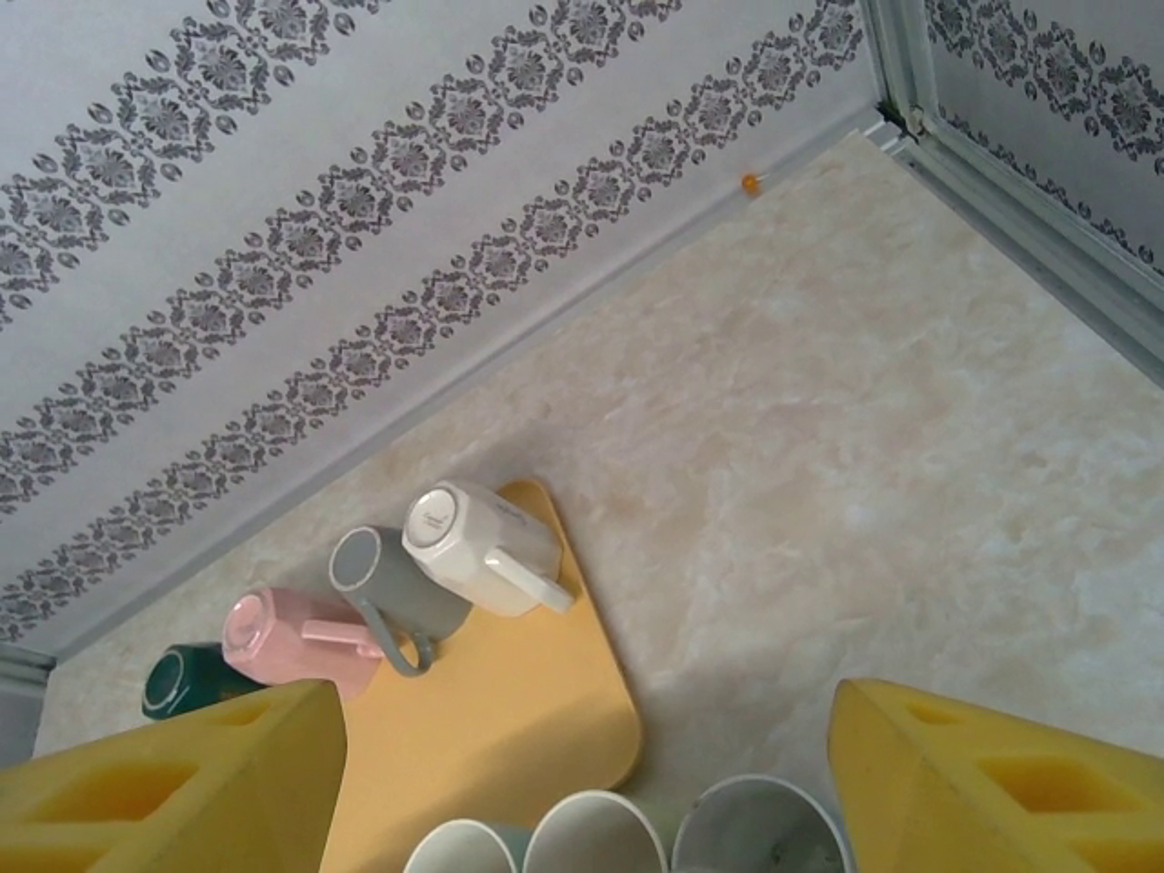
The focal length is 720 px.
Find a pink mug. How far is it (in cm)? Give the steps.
Location: (284, 635)
Endpoints: (224, 623), (379, 662)
Span in pixels = sqrt((379 - 224)^2 + (662 - 623)^2) = 160 px
Actual span ≈ 12.8 cm
Depth = focal length * actual span / span in pixels = 720 * 12.8 / 160 = 57.6 cm
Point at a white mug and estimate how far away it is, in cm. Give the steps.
Location: (479, 546)
Endpoints: (411, 505), (572, 602)
Span in pixels = sqrt((572 - 411)^2 + (602 - 505)^2) = 188 px
Actual span ≈ 13.6 cm
Depth = focal length * actual span / span in pixels = 720 * 13.6 / 188 = 52.1 cm
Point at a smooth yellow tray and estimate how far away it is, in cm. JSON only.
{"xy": [519, 719], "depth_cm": 52.5}
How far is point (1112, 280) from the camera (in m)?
0.480
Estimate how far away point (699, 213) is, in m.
0.704
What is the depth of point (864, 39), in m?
0.625
